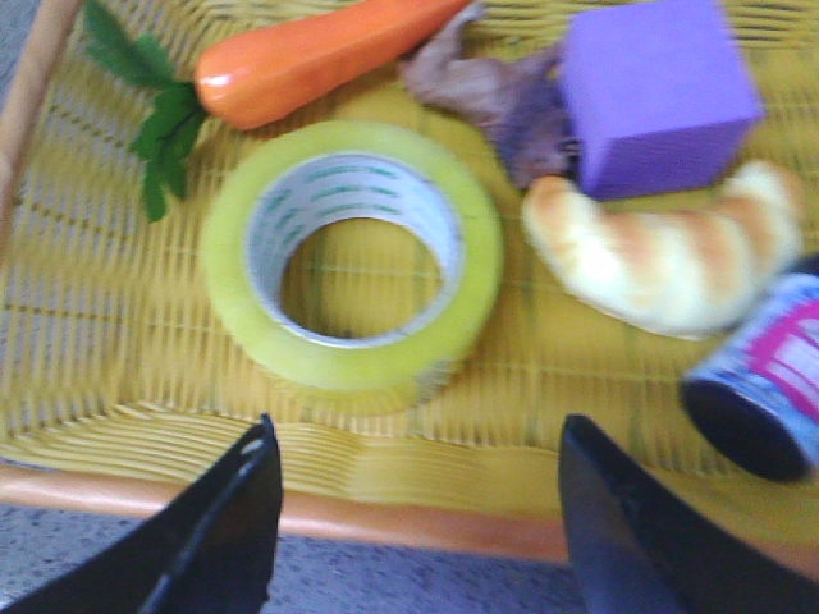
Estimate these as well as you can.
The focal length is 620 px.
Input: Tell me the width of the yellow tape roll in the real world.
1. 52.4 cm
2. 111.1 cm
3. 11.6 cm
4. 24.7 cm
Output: 3
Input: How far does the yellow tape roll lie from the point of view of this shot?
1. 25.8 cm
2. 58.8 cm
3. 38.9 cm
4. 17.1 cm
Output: 1
